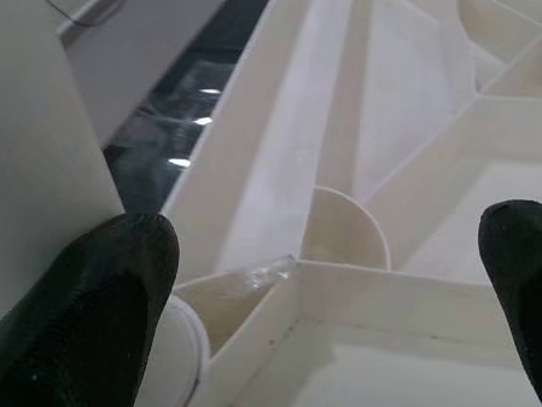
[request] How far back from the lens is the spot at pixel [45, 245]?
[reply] about 8.0 centimetres
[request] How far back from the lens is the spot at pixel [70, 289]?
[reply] about 6.8 centimetres
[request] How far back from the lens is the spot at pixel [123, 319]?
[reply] about 7.7 centimetres
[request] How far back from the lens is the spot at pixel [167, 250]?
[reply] about 8.7 centimetres
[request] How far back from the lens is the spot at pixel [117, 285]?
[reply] about 7.5 centimetres
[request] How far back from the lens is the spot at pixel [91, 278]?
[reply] about 7.1 centimetres
